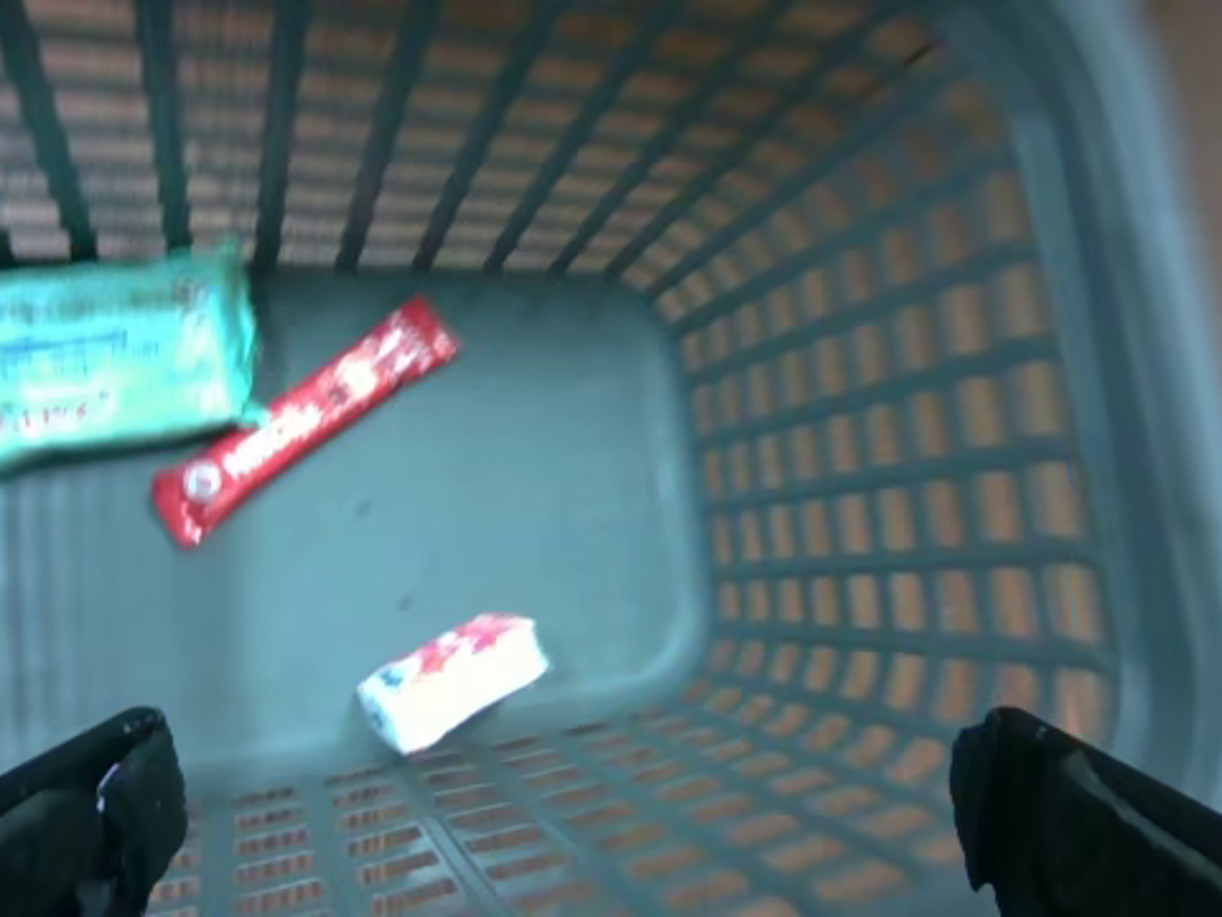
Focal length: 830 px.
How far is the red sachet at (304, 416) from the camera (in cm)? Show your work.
True size ≈ 15.4 cm
Opposite edges: (163, 519), (439, 319)
Apparent size = √((439 − 163)² + (519 − 319)²) = 341 px
Distance from the camera = focal length × true size / apparent size = 830 × 15.4 / 341 = 37.5 cm
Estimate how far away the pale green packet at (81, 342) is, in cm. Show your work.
True size ≈ 7.0 cm
Opposite edges: (66, 269), (102, 444)
Apparent size = √((102 − 66)² + (444 − 269)²) = 179 px
Distance from the camera = focal length × true size / apparent size = 830 × 7.0 / 179 = 32.5 cm
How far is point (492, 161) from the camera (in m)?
0.32
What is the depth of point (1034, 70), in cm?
25.8
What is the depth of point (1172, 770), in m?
0.23
